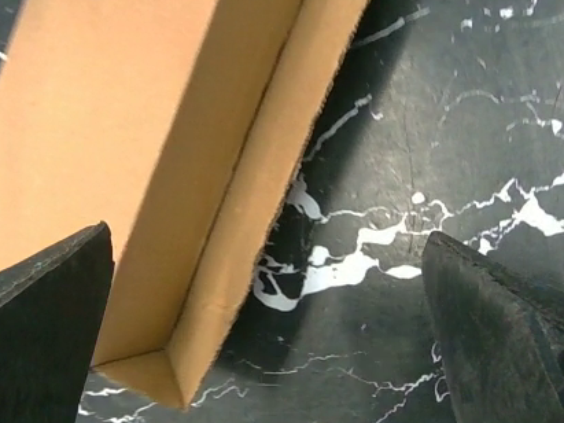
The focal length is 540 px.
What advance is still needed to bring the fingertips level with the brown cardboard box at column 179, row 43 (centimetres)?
about 7.0 centimeters

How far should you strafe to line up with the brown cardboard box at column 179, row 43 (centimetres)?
left by 3.0 centimeters

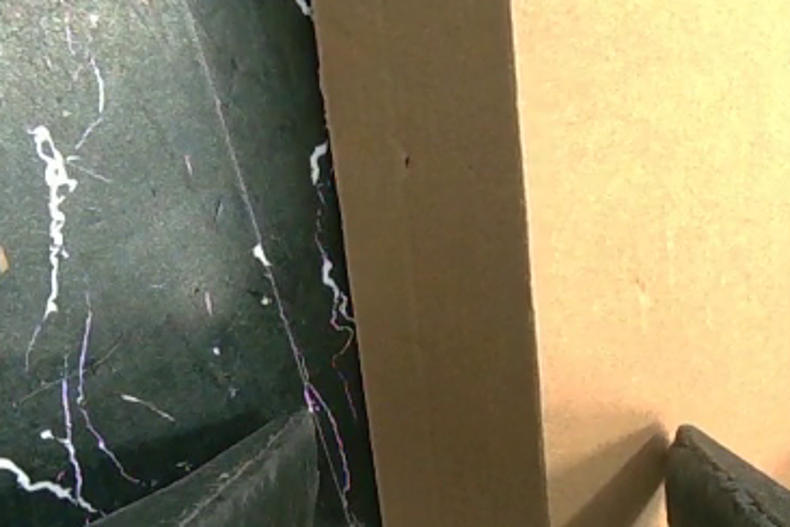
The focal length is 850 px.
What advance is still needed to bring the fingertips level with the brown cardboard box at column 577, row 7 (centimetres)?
about 2.9 centimeters

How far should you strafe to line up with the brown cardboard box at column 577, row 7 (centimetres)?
right by 1.3 centimeters

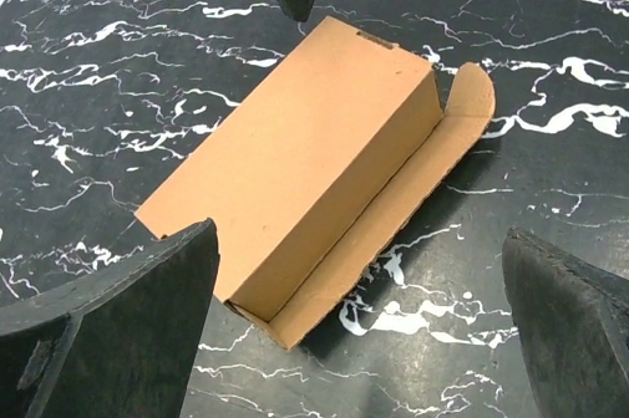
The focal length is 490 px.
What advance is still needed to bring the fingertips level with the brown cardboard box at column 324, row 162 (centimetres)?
about 10.3 centimeters

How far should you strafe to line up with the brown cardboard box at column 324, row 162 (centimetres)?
left by 2.1 centimeters

